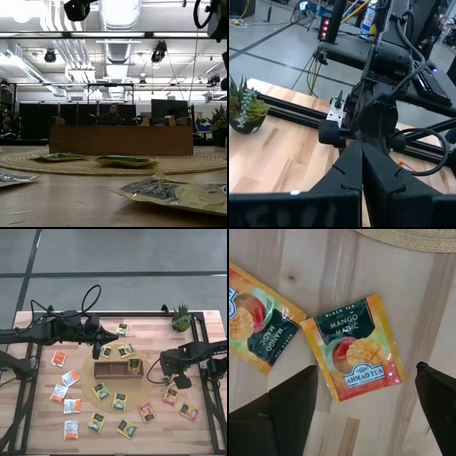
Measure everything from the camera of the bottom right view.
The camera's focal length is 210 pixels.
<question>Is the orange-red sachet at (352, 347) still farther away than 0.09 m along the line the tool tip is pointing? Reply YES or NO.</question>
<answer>NO</answer>
